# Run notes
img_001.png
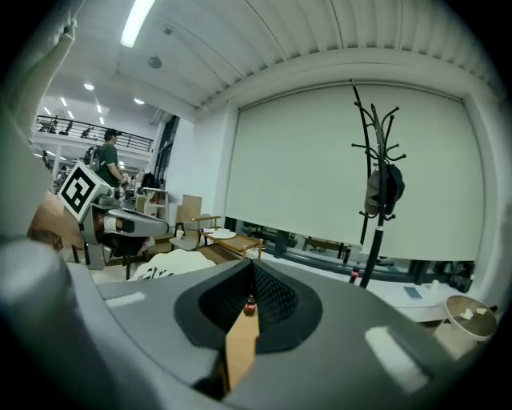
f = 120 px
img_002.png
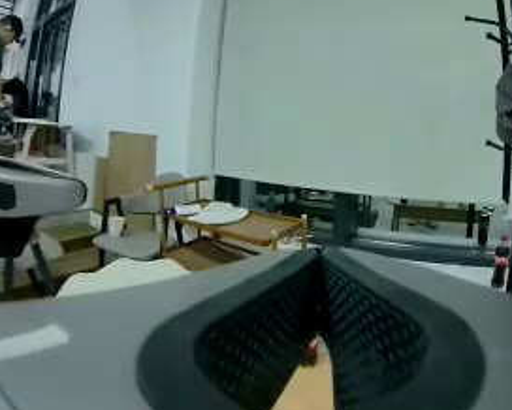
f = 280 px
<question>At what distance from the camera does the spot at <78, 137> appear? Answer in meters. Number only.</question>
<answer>2.83</answer>
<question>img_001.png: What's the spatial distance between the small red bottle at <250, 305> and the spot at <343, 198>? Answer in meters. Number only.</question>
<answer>1.11</answer>
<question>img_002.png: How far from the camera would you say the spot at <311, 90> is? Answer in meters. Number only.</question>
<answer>1.46</answer>
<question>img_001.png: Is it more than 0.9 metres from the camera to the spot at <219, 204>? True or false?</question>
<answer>true</answer>
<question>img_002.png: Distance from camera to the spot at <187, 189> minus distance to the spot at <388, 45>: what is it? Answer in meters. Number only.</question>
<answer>0.63</answer>
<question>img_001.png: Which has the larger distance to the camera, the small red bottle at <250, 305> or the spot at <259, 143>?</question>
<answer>spot at <259, 143></answer>
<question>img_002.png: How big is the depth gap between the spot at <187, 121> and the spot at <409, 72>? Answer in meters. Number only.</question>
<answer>0.66</answer>
